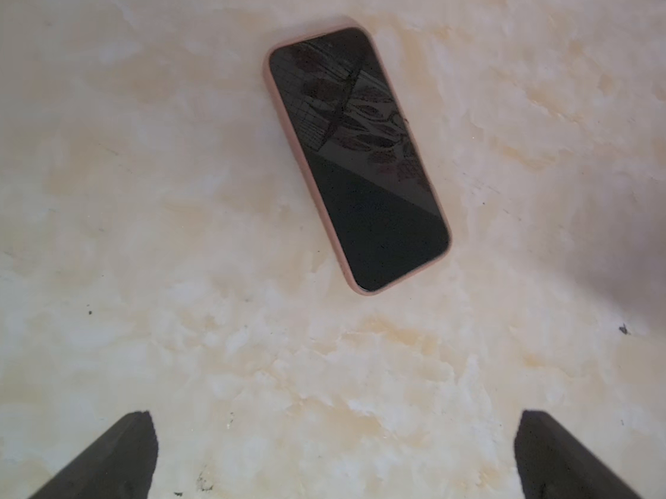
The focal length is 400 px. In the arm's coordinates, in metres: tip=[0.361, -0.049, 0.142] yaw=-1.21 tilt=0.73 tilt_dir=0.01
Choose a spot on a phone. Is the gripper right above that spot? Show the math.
Phone: at (358, 161)
Going straight down, the gripper lands at: (262, 361)
Error right in the picture ≈ 0.053 m
Error up in the picture ≈ 0.108 m
Picture right, in the arm's axes = (cos(yaw), sin(yaw)) = (cos(-1.21), sin(-1.21)) = (0.353, -0.936)
Picture up, in the arm's axes = (-sin(yaw), cos(yaw)) = (0.936, 0.353)
Move = error right · picture right + error up · picture up = 0.053 · (0.353, -0.936) + 0.108 · (0.936, 0.353) = (0.120, -0.011) m
New position = tip + move = (0.361, -0.049) + (0.120, -0.011) = (0.481, -0.060) m
Length of the move = √(0.120² + (-0.011)²) = 0.121 m
Lined up (within 0.02 m)? 0.121 ≥ 0.02, so no
